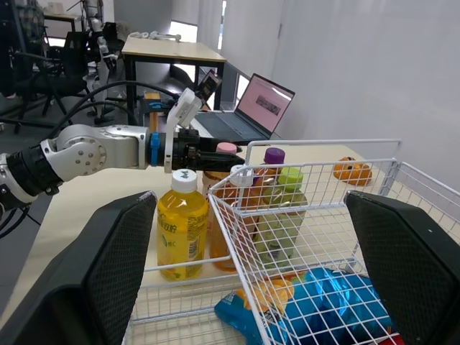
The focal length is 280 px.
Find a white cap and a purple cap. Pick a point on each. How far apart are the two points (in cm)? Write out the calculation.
White cap: at (184, 177), depth ≈ 31.7 cm
Purple cap: at (275, 154), depth ≈ 39.5 cm
Difference across the image ≈ 11.9 cm
Depth difference = 39.5 - 31.7 = 7.8 cm
Total distance = sqrt(difference across the image^2 + depth difference^2) = sqrt(11.9^2 + 7.8^2) = 14.2 cm
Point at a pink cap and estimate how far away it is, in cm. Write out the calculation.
Location: (226, 147)
Edges: (217, 147), (236, 148)
Span in the image = sqrt((236 - 217)^2 + (148 - 147)^2) = 19 px
Real span ≈ 2.8 cm
Distance from the camera = focal length * real span / span in the image = 280 * 2.8 / 19 = 41.3 cm
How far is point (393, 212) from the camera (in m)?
0.07
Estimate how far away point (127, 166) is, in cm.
37.9
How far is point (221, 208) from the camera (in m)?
0.26
